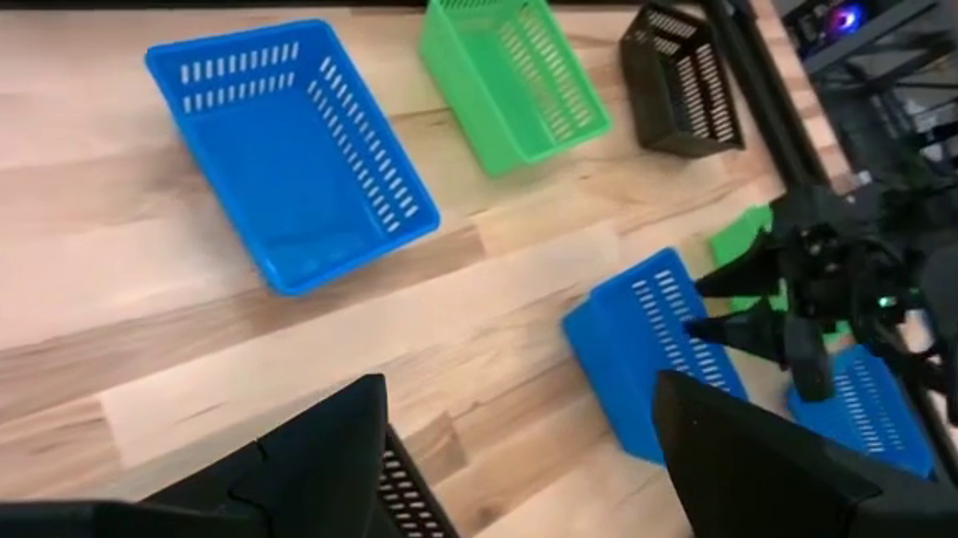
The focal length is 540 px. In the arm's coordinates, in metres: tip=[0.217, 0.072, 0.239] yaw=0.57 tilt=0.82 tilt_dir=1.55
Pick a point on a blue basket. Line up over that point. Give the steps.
Blue basket: pixel (301, 158)
Where the gripper would land: (271, 446)
Offset right in the image ~ -0.001 m
Offset up in the image ~ 0.193 m
Image right, in the arm's axes = (cos(yaw), sin(yaw)) = (cos(0.57), sin(0.57)) = (0.842, 0.540)
Image up, in the arm's axes = (-sin(yaw), cos(yaw)) = (-0.540, 0.842)
Move = offset right * image right + offset up * image up = -0.001 * (0.842, 0.540) + 0.193 * (-0.540, 0.842) = (-0.105, 0.162) m
Target = tip + move = (0.217, 0.072) + (-0.105, 0.162) = (0.112, 0.234) m
Distance to move = sqrt((-0.105)**2 + 0.162**2) = 0.193 m
Lined up before the move (within 0.02 m)? 0.193 >= 0.02, so no
